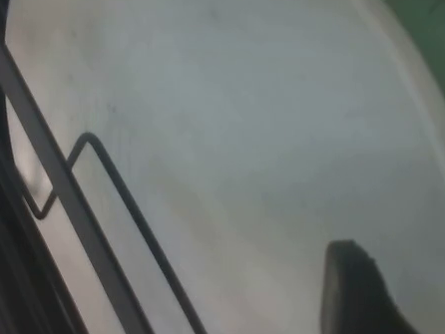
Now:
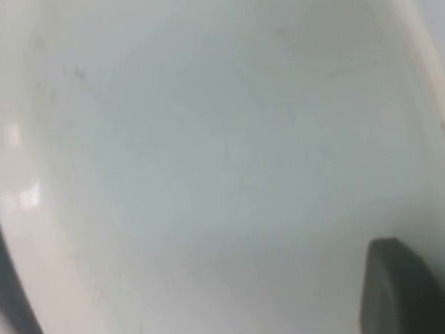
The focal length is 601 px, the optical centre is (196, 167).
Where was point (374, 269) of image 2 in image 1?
on the gripper
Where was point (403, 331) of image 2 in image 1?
on the gripper
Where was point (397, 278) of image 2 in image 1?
on the gripper
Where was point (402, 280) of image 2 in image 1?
on the gripper
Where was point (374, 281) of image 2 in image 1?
on the gripper
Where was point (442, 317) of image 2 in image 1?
on the gripper
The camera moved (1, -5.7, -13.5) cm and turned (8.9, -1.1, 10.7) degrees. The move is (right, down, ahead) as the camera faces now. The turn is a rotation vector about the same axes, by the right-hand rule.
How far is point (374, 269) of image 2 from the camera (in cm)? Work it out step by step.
Same point in image 1: it moves with the camera, so can't triangulate
Depth ≈ 10.4 cm
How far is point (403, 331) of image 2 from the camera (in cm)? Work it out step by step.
Same point in image 1: it moves with the camera, so can't triangulate
Depth ≈ 7.8 cm
